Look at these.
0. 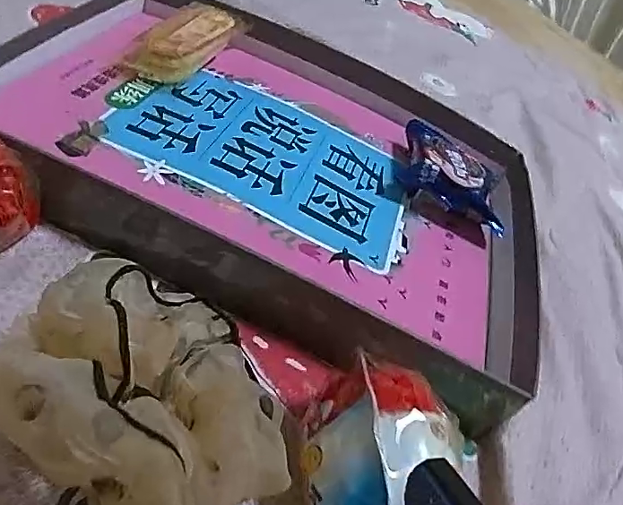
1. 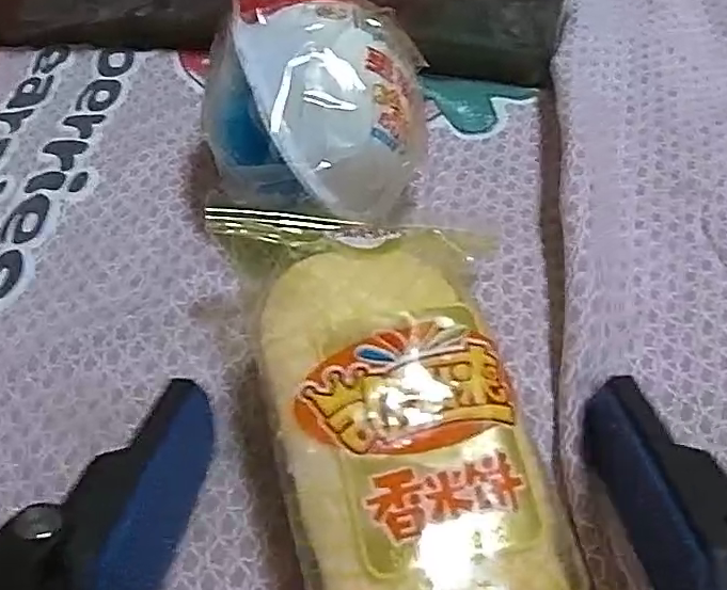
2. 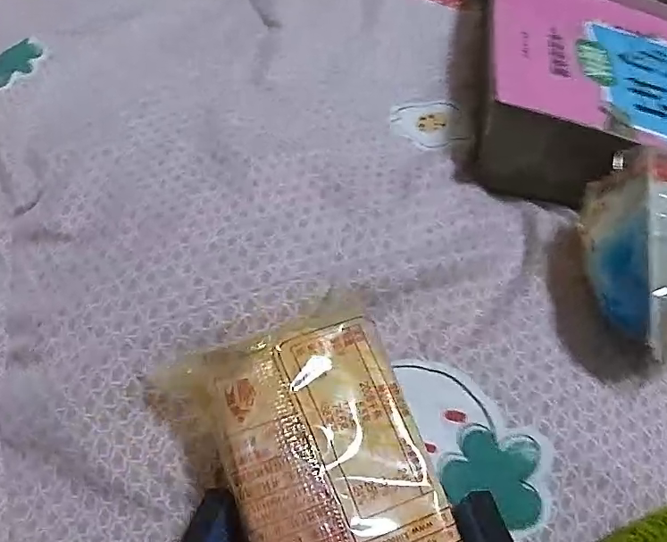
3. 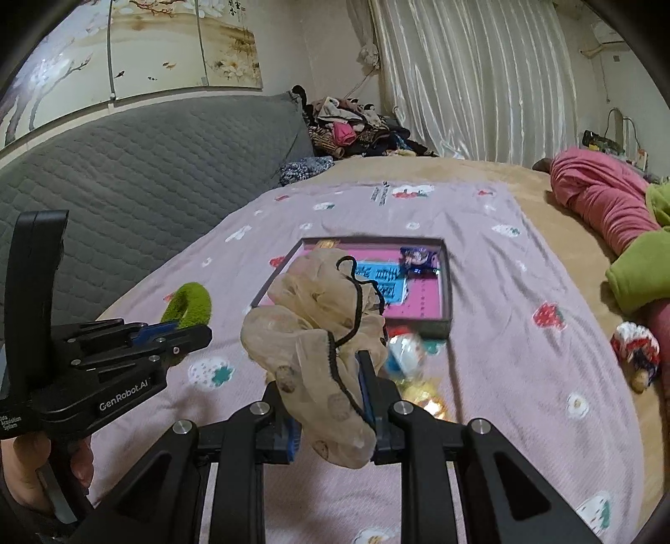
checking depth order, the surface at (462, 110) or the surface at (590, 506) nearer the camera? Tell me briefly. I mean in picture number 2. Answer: The surface at (590, 506), by the look of it.
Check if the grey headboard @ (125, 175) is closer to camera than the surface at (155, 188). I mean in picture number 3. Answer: yes
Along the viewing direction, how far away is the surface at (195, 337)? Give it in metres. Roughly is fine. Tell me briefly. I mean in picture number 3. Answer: Depth: 0.17m.
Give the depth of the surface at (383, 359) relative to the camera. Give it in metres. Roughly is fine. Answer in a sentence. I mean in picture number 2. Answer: I'd say 0.11m.
